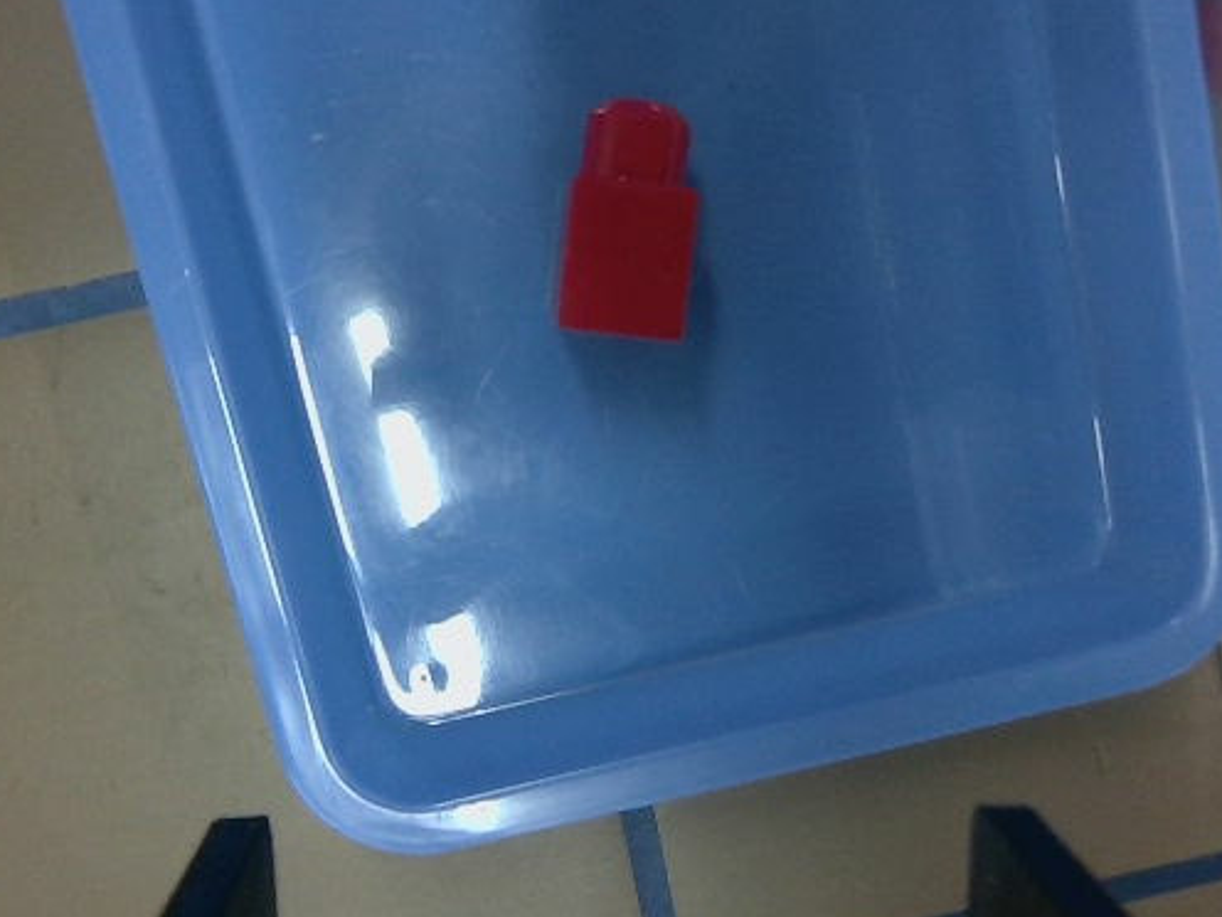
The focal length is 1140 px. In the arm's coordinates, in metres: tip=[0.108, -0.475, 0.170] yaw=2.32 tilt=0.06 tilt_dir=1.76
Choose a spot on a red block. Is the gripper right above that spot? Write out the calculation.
Red block: at (631, 203)
Spot straight below the gripper: (546, 550)
Offset right in the picture ≈ 0.019 m
Offset up in the picture ≈ 0.094 m
Picture right, in the arm's axes = (cos(yaw), sin(yaw)) = (cos(2.32), sin(2.32)) = (-0.681, 0.732)
Picture up, in the arm's axes = (-sin(yaw), cos(yaw)) = (-0.732, -0.681)
Move = offset right · picture right + offset up · picture up = 0.019 · (-0.681, 0.732) + 0.094 · (-0.732, -0.681) = (-0.082, -0.050) m
Target = tip + move = (0.108, -0.475) + (-0.082, -0.050) = (0.026, -0.525) m
Length of the move = √((-0.082)² + (-0.050)²) = 0.096 m
Lined up (within 0.02 m)? 0.096 ≥ 0.02, so no
